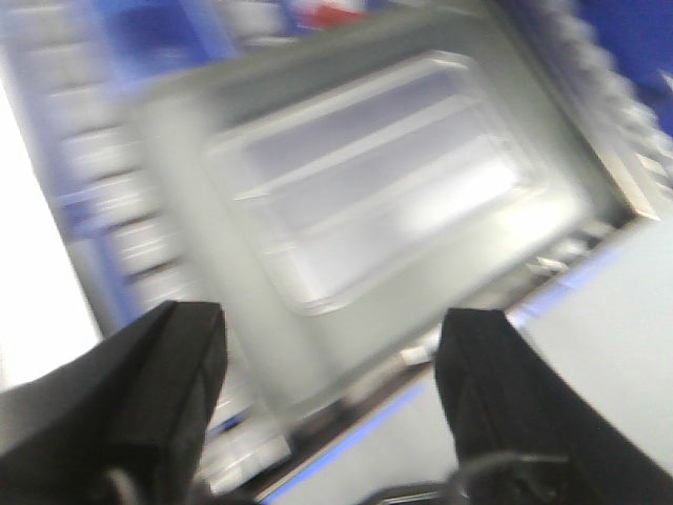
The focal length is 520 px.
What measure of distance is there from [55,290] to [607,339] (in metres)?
1.015

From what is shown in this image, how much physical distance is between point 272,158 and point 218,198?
49 millimetres

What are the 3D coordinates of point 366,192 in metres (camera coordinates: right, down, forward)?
(0.030, -0.027, 0.377)

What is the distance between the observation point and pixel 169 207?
32.7cm

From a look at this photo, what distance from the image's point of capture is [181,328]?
0.347 feet

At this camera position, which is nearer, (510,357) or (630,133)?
(510,357)

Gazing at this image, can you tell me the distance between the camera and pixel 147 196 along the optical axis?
1.146ft

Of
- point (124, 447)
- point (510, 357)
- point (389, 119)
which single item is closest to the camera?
point (124, 447)

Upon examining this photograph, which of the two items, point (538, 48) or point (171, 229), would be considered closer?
point (171, 229)

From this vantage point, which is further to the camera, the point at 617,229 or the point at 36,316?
the point at 617,229

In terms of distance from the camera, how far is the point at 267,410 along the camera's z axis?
0.300 metres

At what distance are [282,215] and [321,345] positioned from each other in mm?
90

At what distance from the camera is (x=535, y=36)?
1.484 ft

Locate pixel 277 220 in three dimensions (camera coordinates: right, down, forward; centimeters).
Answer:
(-3.2, -0.6, 34.5)

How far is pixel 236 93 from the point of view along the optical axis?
14.47 inches

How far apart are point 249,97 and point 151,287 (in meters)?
0.148

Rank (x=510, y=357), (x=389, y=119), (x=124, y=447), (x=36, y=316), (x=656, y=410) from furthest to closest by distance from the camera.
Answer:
(x=656, y=410) → (x=389, y=119) → (x=36, y=316) → (x=510, y=357) → (x=124, y=447)

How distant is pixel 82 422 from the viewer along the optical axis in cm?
7.1

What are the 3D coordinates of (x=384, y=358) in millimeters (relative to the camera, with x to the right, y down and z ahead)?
(38, 83, 334)

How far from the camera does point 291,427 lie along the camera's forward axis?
316 millimetres

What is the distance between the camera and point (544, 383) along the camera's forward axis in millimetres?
90

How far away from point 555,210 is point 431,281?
126 millimetres

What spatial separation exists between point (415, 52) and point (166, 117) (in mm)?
212
